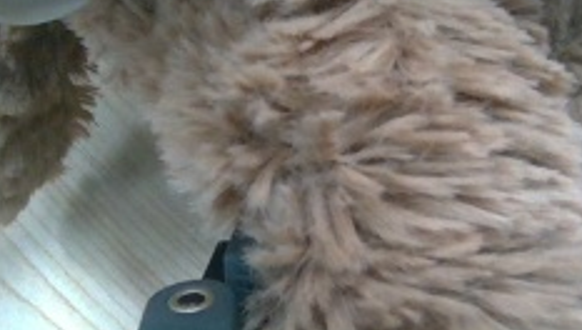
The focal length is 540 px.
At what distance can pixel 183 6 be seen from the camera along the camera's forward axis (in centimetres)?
8.1

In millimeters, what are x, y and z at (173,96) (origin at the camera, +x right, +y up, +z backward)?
(-17, 10, -80)

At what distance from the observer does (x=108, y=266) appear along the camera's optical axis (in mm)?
149

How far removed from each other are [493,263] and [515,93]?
0.023 metres

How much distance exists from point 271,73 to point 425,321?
0.122 ft

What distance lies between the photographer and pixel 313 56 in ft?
0.240

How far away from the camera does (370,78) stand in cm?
7.1

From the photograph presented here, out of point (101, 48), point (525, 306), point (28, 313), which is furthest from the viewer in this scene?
point (28, 313)

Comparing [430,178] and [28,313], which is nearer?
[430,178]

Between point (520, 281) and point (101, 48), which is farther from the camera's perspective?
point (101, 48)

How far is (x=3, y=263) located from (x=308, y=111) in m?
0.123

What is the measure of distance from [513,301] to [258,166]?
0.036m

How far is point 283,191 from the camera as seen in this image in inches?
2.81

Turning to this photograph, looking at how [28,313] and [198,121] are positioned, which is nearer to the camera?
[198,121]

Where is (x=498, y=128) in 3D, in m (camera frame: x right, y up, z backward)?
(0.027, 0.005, -0.068)

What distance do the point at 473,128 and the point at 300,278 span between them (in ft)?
0.095

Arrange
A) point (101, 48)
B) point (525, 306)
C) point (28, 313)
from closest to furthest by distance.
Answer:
point (525, 306), point (101, 48), point (28, 313)

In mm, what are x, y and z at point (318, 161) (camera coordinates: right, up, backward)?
(4, 0, -71)

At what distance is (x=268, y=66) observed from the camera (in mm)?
74

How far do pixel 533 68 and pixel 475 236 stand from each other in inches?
0.99

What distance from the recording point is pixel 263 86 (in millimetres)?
73

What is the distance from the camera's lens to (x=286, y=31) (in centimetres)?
7.4

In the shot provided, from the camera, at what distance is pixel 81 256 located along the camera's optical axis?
15.3 cm
